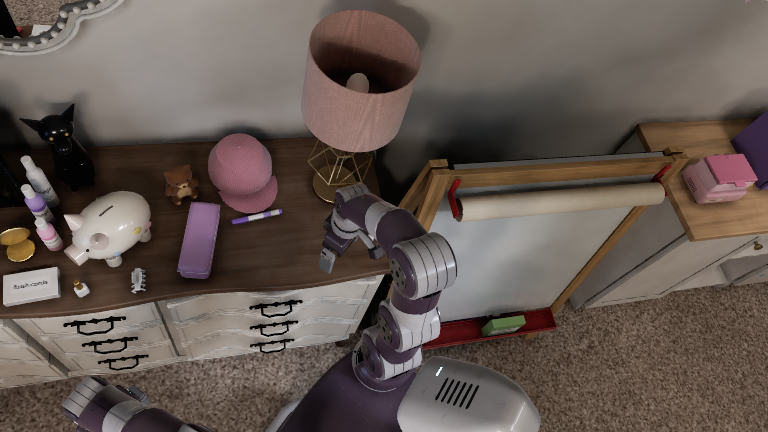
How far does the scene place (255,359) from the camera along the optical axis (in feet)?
6.859

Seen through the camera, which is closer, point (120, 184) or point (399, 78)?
point (399, 78)

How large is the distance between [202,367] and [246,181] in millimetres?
909

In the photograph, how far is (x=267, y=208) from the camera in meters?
1.505

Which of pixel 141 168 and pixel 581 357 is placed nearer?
pixel 141 168

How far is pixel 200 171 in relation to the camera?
151.8 cm

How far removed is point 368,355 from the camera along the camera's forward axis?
43.11 inches

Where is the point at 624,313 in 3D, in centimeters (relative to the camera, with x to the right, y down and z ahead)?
(107.4, 43.5, 250.7)

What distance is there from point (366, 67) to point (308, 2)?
0.642 ft

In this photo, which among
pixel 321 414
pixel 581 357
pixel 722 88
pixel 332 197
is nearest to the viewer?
pixel 321 414

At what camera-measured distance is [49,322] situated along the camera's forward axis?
135.1 centimetres

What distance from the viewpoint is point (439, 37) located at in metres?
1.411

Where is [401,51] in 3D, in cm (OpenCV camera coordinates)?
(3.8, -36.1, 123.1)

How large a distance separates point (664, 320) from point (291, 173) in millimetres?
1895

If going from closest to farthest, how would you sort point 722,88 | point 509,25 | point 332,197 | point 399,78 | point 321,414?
point 321,414 → point 399,78 → point 509,25 → point 332,197 → point 722,88

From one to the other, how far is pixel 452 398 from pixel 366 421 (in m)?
0.632

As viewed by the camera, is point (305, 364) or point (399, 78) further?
point (305, 364)

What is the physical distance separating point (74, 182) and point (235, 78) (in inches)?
18.69

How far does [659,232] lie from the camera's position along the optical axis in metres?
1.935

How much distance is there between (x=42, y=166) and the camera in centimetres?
143.4

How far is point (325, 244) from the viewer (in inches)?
46.98

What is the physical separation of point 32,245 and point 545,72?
1415 mm

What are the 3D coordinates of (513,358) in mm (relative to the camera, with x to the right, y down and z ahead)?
(530, 583, 2298)
